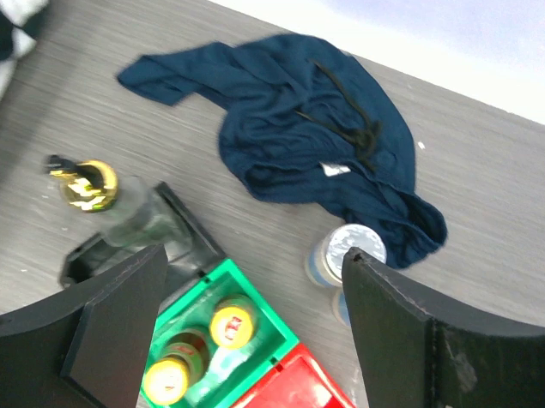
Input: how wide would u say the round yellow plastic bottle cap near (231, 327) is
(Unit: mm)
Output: roughly 33 mm
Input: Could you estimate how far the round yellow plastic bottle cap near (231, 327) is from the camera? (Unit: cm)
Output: roughly 29.5 cm
